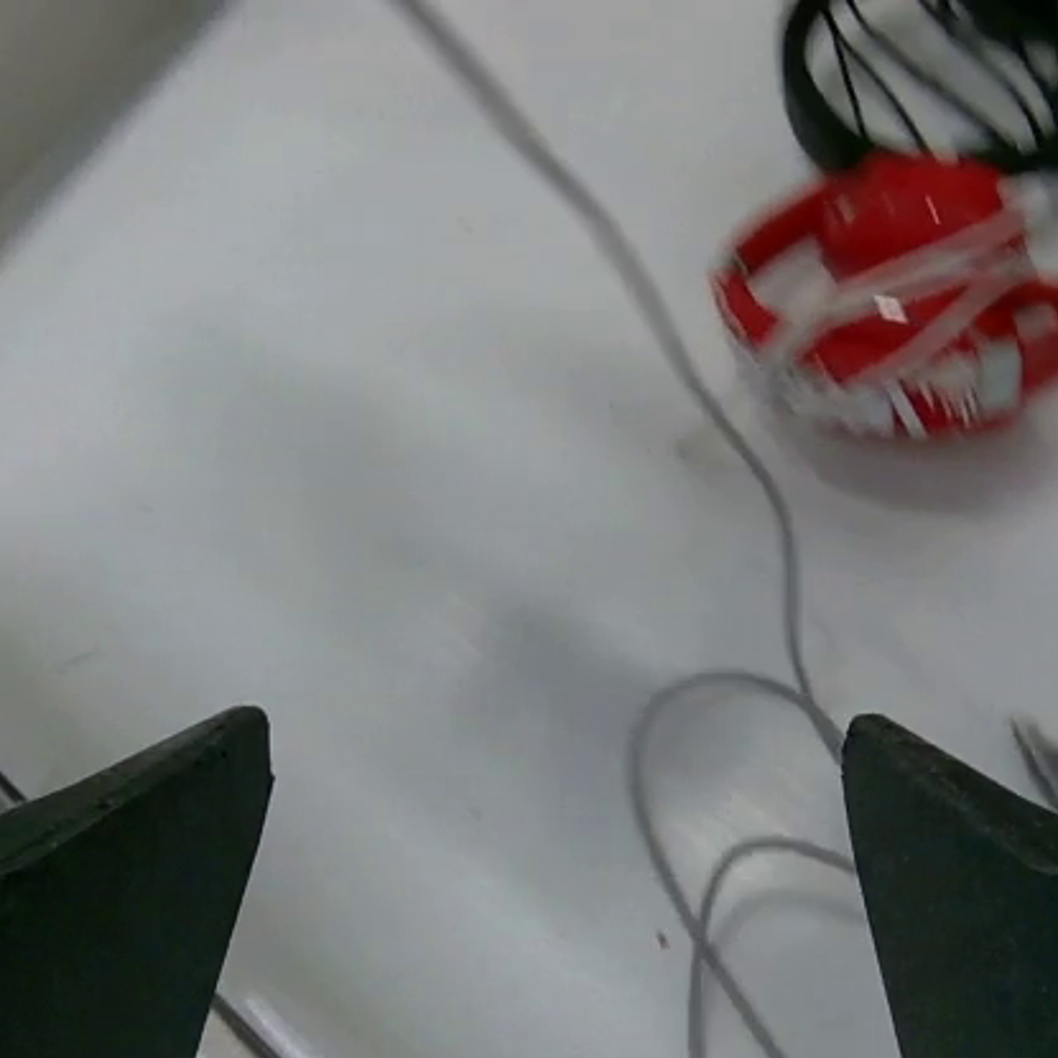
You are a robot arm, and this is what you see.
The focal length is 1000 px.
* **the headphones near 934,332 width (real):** 12 cm
